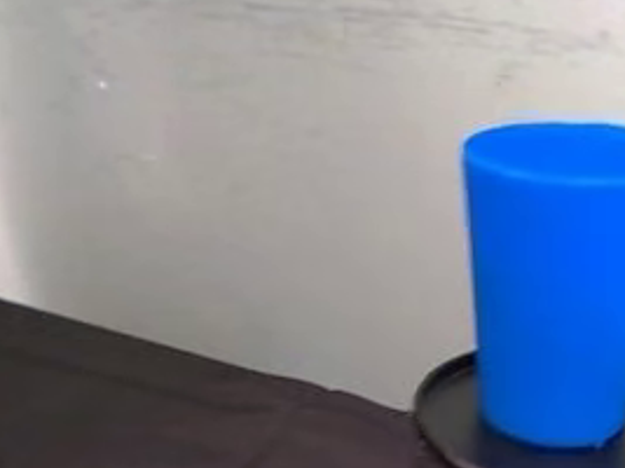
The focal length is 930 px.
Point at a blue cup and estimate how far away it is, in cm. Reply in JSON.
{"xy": [572, 204], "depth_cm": 22.4}
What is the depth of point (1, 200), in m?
0.994
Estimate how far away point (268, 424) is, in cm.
44.9
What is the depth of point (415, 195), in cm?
75.0
